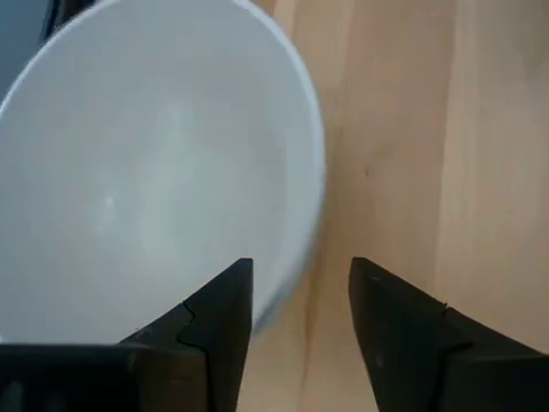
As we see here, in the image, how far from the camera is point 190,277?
173 mm

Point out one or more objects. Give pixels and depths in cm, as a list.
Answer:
- white bowl (146,172): 17.7 cm

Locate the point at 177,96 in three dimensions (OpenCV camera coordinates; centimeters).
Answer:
(-4.3, -4.8, 16.3)

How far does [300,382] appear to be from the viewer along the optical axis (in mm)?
172

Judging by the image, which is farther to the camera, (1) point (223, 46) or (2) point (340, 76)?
(2) point (340, 76)

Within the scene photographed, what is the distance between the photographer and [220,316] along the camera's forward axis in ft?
0.220

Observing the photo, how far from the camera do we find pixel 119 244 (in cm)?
17.4

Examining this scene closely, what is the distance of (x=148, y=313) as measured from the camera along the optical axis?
0.165 meters

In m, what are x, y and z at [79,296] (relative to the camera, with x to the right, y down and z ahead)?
(-0.083, 0.039, 0.155)

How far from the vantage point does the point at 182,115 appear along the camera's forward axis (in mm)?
168

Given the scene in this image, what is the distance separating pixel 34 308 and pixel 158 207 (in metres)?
0.065

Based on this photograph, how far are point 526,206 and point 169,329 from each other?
0.153m

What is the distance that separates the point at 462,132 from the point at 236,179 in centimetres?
10.5

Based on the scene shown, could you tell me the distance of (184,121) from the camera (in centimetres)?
17.0

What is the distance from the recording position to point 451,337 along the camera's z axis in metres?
0.062

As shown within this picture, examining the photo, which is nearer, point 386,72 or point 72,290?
point 72,290

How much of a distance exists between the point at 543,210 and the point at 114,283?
0.610 feet

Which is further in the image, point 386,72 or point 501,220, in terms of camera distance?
point 386,72
